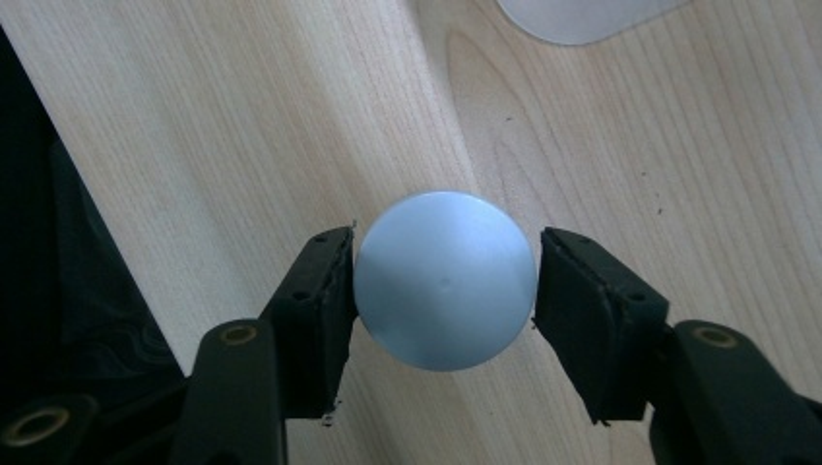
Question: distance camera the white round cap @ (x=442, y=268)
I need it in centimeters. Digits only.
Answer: 8

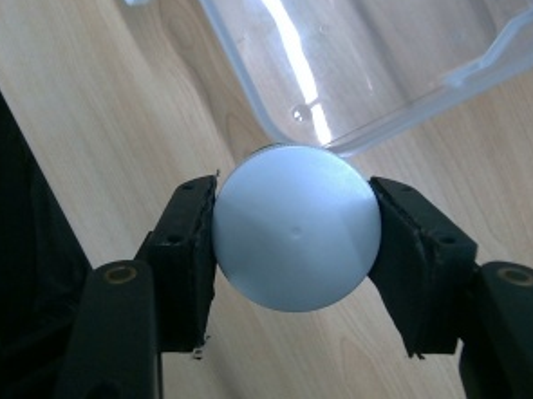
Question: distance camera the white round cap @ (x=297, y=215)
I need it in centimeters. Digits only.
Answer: 9

